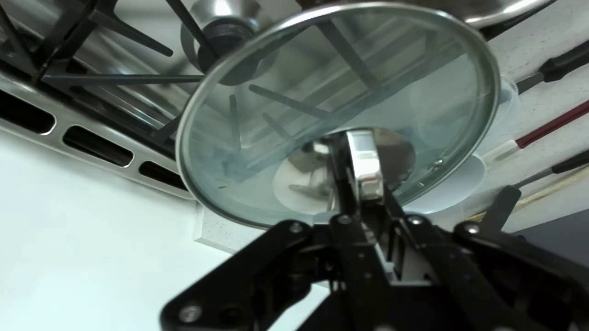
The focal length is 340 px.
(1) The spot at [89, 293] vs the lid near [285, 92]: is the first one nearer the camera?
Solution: No.
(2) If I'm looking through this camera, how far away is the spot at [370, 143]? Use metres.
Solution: 0.164m or so.
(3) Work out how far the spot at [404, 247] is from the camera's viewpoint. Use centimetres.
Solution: Roughly 11.7cm.
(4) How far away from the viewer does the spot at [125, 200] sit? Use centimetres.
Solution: That's 45.9cm.
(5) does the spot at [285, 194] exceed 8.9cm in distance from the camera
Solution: Yes.
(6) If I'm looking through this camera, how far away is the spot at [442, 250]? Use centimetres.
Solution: 10.0cm from the camera.
